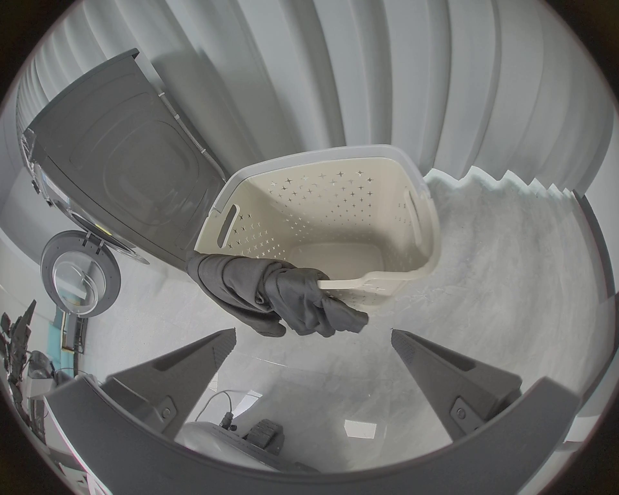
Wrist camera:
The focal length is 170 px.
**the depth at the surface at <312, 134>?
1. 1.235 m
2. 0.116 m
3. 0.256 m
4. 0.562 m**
4

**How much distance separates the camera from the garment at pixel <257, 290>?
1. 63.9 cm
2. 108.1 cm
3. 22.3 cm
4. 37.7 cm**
3

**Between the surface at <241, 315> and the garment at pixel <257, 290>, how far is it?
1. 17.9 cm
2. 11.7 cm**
2

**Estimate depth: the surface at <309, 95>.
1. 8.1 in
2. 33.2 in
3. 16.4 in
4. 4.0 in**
3

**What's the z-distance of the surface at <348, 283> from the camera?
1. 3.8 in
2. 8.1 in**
2

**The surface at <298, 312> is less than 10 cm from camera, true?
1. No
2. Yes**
1

